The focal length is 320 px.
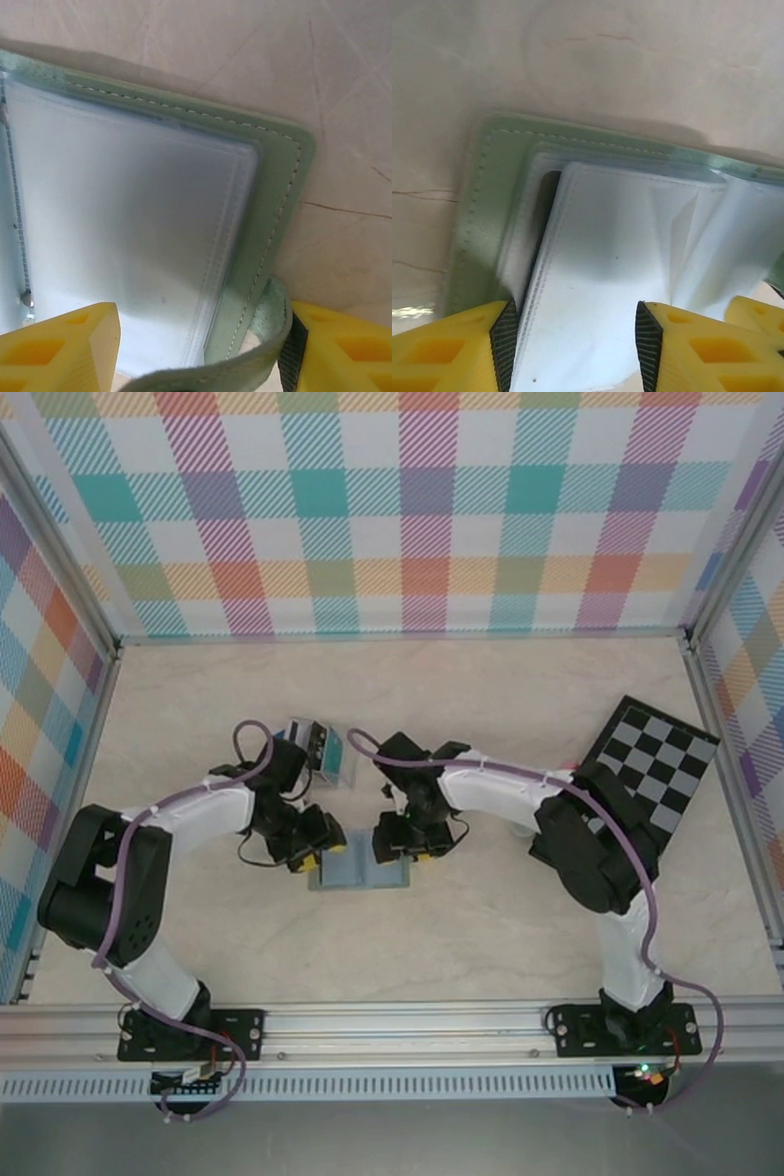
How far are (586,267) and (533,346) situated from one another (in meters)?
0.04

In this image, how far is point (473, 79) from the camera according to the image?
0.217 ft

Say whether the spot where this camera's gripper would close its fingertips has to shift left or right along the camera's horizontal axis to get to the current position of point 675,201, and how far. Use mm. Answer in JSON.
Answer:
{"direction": "right", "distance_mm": 32}

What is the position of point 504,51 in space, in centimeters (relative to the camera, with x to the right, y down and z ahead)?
(-1.8, -3.0, 6.6)

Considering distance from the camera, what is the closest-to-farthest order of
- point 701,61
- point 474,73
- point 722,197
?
1. point 474,73
2. point 701,61
3. point 722,197

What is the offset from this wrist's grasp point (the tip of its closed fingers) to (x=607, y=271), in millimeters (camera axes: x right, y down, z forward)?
(10, -10, 15)

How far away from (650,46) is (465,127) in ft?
0.16

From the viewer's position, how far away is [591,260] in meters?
0.10

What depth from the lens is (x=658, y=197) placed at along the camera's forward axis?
102 mm

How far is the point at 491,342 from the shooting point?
67 millimetres

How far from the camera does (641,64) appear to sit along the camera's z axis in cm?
8.3

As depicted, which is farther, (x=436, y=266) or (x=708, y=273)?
(x=708, y=273)

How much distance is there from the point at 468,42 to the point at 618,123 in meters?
0.04

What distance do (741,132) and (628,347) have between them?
3.85 inches

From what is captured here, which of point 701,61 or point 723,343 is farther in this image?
point 701,61

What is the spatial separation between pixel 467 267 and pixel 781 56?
11.6 centimetres

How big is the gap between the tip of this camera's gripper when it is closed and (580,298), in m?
0.01

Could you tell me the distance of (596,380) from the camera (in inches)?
5.61

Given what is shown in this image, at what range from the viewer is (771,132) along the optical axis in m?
0.12

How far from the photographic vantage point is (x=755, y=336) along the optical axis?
0.07 meters

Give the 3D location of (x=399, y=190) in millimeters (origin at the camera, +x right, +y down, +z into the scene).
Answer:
(-43, -1, 71)

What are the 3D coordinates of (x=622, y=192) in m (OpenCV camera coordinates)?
(0.010, -0.001, 0.095)

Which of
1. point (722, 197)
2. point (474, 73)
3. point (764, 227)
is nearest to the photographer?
point (474, 73)

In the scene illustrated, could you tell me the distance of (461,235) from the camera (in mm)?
84

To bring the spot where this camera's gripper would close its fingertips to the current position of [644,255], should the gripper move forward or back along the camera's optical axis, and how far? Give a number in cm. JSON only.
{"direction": "forward", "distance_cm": 2.0}

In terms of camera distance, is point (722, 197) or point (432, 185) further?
point (722, 197)

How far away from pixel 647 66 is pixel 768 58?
0.151 feet
